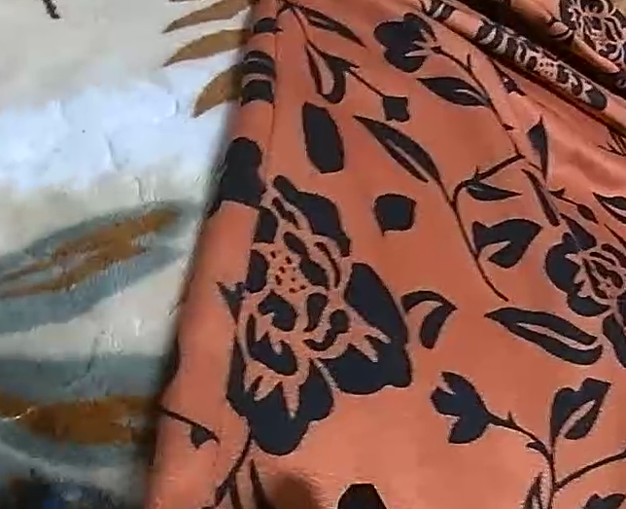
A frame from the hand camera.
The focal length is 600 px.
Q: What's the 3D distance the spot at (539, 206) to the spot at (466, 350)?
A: 7.1cm.
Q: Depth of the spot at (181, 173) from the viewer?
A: 15.6cm.
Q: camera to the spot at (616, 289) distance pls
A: 21.8cm.
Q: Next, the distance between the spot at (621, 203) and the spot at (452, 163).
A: 11.3cm.
